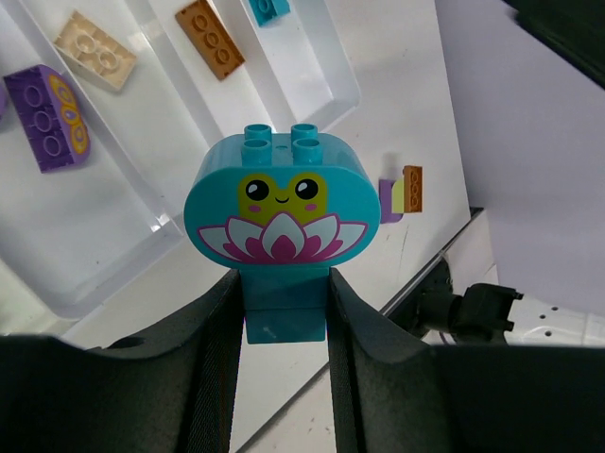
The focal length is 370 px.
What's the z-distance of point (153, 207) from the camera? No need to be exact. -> 31 centimeters
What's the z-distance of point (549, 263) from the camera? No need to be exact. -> 72 centimeters
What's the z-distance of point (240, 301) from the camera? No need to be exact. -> 13 centimeters
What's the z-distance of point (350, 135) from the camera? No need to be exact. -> 48 centimeters
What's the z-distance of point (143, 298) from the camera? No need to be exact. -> 31 centimeters
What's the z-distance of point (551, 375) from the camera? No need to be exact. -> 3 centimeters
